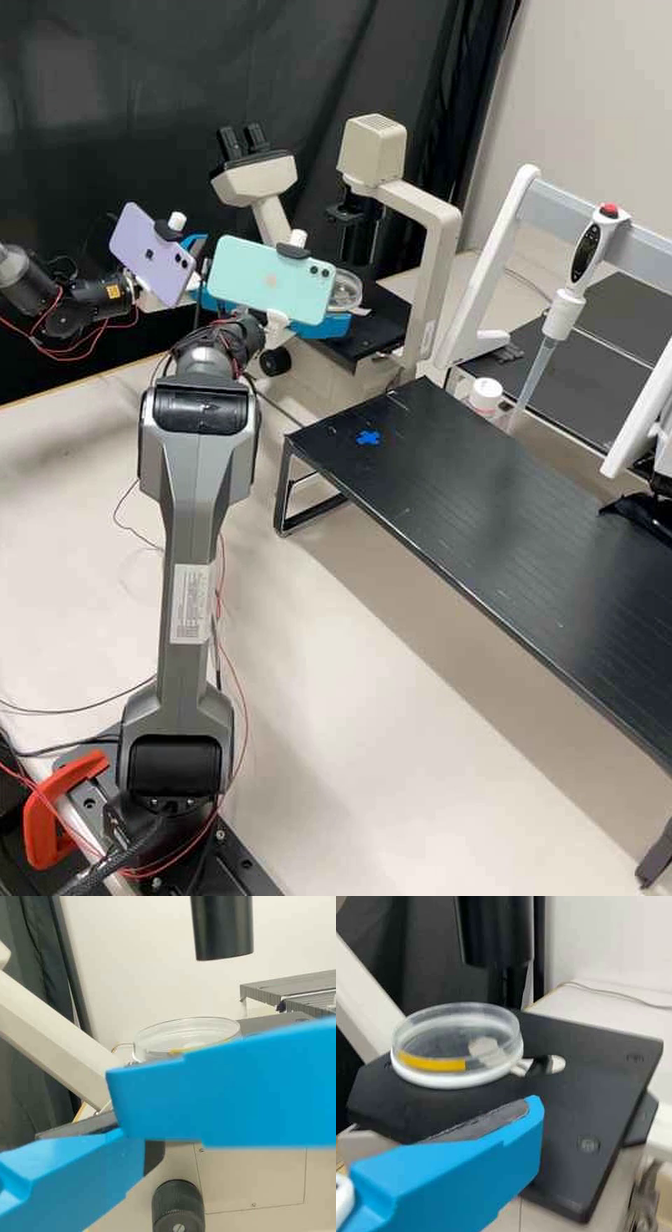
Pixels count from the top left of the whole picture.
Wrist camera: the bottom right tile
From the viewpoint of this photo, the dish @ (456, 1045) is 11.0 inches away.
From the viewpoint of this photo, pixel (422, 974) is 33.6 inches away.
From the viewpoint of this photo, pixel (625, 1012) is 30.3 inches away.
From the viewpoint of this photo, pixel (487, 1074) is 9.9 inches away.
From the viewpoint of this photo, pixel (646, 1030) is 27.3 inches away.
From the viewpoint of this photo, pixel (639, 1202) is 10.3 inches away.
